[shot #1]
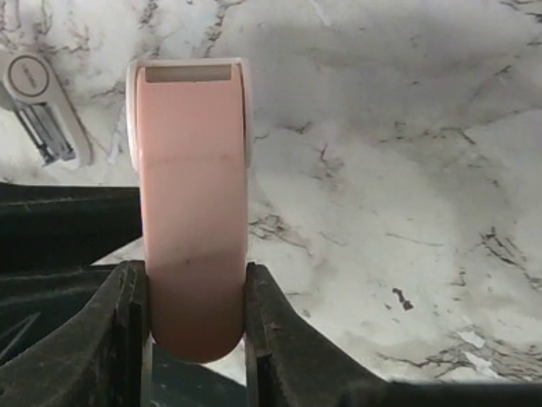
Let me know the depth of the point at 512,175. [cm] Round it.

The depth is 17 cm.

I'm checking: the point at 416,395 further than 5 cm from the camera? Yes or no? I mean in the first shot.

no

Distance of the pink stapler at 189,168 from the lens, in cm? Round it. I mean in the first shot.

12 cm, roughly.

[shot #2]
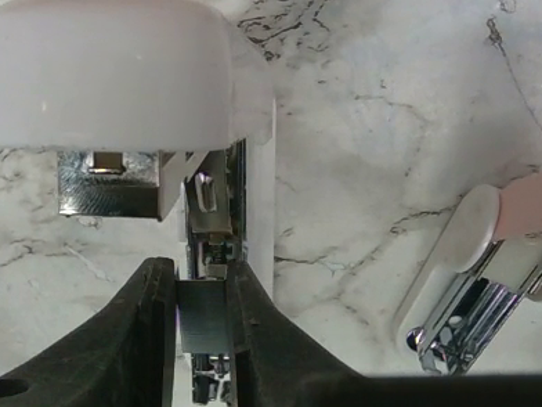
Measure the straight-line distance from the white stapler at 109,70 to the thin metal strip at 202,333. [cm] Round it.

I get 10 cm.

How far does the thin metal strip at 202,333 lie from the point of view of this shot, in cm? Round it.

Around 15 cm.

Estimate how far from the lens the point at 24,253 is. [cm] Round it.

Roughly 20 cm.

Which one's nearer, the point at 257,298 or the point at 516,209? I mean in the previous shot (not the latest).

Going with the point at 257,298.

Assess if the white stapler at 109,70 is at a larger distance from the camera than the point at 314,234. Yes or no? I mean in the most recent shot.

no

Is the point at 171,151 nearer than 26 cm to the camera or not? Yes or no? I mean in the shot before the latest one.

yes

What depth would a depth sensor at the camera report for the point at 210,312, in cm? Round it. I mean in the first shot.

13 cm, roughly.

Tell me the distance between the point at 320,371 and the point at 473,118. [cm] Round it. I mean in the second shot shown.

Roughly 12 cm in a straight line.

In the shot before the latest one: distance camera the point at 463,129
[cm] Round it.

About 17 cm from the camera.

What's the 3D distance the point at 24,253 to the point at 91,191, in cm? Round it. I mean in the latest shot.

15 cm

